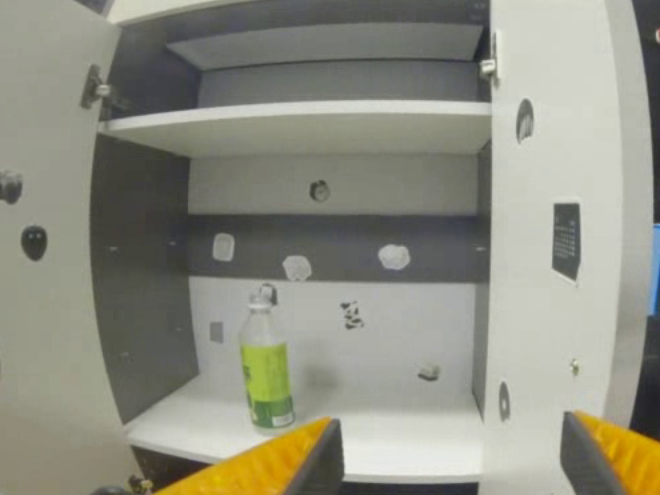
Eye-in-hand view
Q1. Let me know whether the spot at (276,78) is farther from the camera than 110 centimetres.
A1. No

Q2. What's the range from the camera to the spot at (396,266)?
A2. Somewhere near 67.8 centimetres.

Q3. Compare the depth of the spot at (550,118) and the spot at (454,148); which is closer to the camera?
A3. The spot at (550,118) is closer.

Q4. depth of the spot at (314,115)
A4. The spot at (314,115) sits about 44.2 centimetres away.

